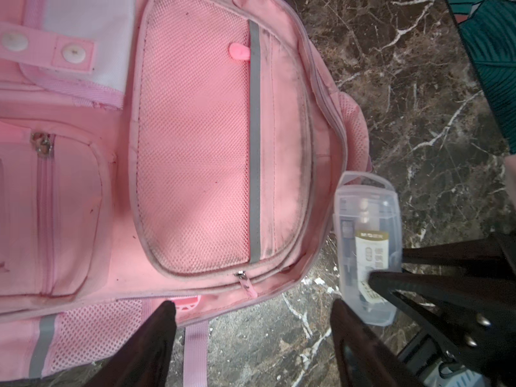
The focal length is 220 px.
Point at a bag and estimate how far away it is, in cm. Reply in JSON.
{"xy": [157, 133], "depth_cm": 16.2}
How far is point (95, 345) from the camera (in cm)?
19.4
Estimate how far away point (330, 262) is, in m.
0.299
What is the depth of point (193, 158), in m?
0.172
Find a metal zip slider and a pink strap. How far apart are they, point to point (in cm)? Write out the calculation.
Metal zip slider: pixel (41, 138), depth ≈ 14.4 cm
Pink strap: pixel (196, 333), depth ≈ 24.5 cm
Difference in the image plane ≈ 20.0 cm
Depth difference = 24.5 - 14.4 = 10.1 cm
Total distance = √(difference in the image plane² + depth difference²) = √(20.0² + 10.1²) = 22.4 cm
